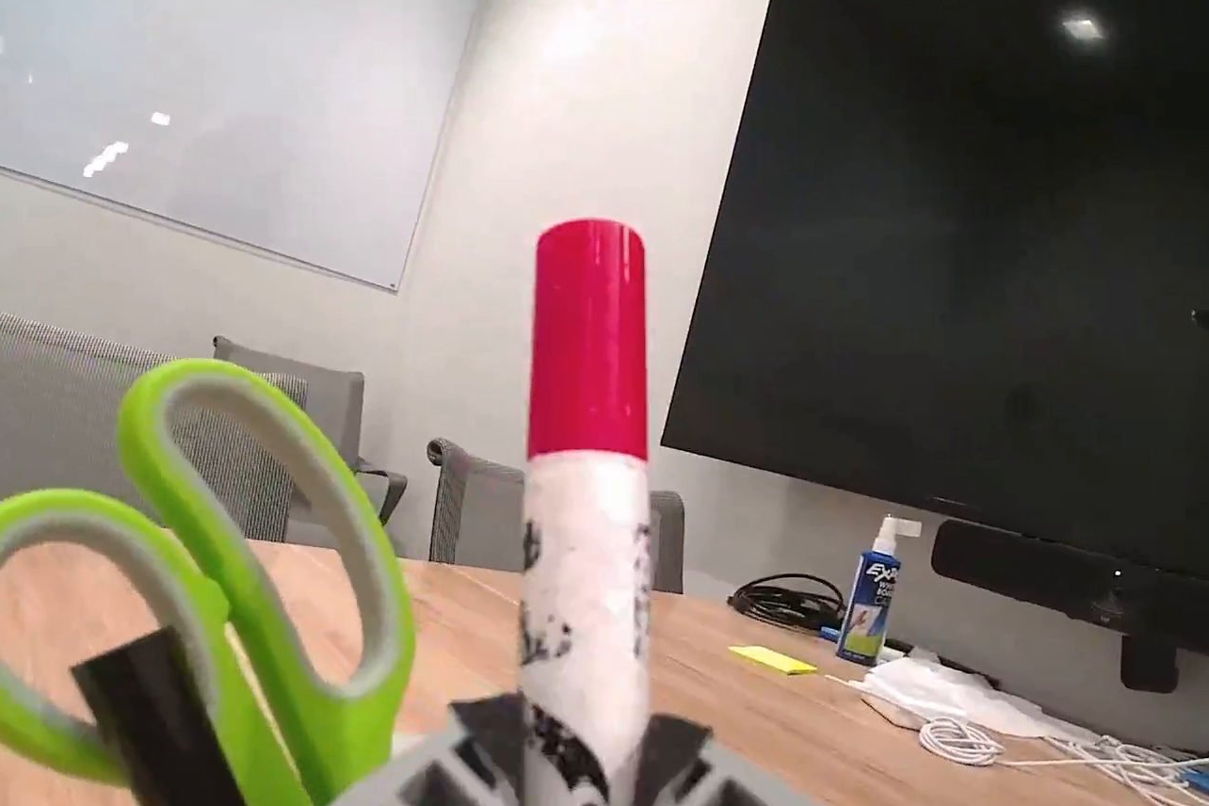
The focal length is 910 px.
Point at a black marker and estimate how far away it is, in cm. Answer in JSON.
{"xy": [164, 752], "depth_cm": 12.7}
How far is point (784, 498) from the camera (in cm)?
153.3
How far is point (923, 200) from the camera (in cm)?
125.3
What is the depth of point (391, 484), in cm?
250.4
